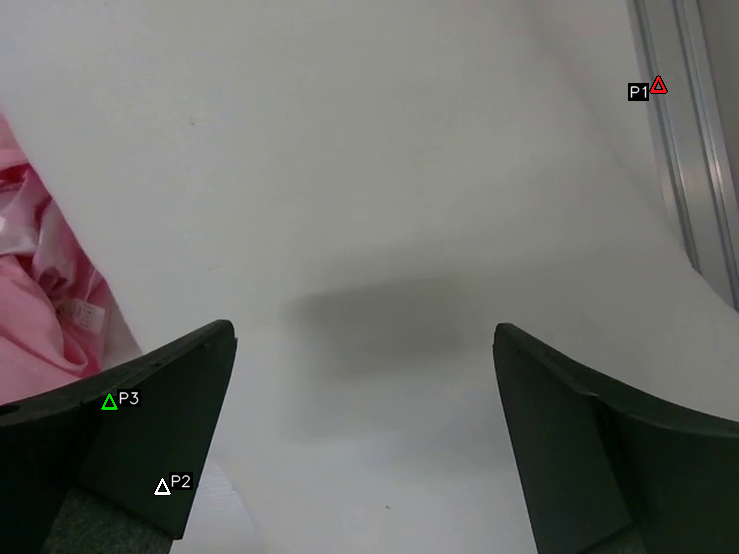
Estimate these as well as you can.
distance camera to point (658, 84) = 364 mm.
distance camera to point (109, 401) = 83 mm.
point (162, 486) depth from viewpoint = 102 mm.
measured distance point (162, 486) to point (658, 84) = 431 mm.
